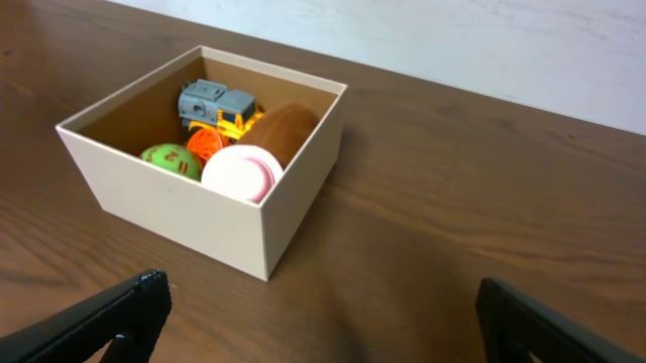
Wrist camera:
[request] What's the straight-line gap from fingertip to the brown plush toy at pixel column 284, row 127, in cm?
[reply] 22.8
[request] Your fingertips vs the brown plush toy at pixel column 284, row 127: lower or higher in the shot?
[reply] lower
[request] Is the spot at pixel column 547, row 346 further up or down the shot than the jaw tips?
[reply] down
